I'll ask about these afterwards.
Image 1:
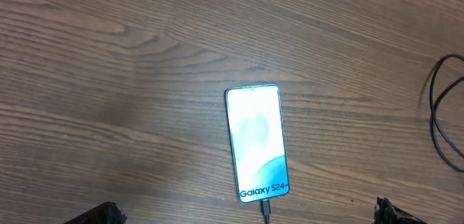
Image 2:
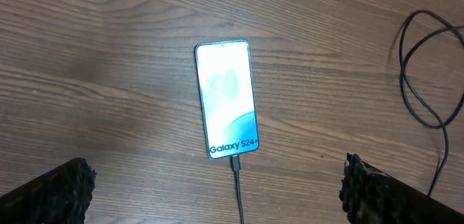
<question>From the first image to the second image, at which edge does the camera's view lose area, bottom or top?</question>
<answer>Top.</answer>
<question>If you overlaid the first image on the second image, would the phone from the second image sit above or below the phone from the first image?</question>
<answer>Above.</answer>
